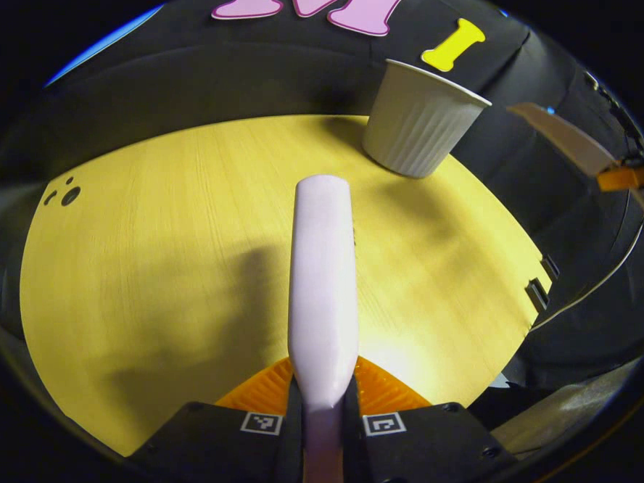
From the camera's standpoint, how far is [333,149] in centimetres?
41.6

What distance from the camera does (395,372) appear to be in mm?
209

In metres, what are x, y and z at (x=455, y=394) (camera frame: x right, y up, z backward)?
(0.173, -0.219, -0.198)

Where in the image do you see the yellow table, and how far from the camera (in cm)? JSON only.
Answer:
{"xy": [146, 276], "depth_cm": 21.0}

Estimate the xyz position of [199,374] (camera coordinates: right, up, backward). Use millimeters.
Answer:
(-121, -146, -168)

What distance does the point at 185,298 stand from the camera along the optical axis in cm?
21.0

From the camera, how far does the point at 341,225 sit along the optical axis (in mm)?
138

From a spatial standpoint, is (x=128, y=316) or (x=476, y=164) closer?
(x=128, y=316)

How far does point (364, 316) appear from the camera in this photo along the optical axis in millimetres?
243

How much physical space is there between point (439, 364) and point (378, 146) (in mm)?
407

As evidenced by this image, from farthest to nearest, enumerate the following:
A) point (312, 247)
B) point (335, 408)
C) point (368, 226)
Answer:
point (368, 226), point (312, 247), point (335, 408)

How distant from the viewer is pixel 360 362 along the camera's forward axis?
121mm

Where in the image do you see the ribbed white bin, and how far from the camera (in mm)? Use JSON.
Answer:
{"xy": [418, 123], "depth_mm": 308}

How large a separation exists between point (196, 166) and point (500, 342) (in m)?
0.585

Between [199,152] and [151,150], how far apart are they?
0.387ft

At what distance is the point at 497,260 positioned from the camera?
34.9 centimetres

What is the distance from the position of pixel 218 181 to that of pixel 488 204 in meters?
0.577

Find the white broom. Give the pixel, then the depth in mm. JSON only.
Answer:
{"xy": [325, 276], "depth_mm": 120}

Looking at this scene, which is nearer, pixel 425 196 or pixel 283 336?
pixel 283 336

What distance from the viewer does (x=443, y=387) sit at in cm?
20.3

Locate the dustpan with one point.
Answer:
(571, 141)
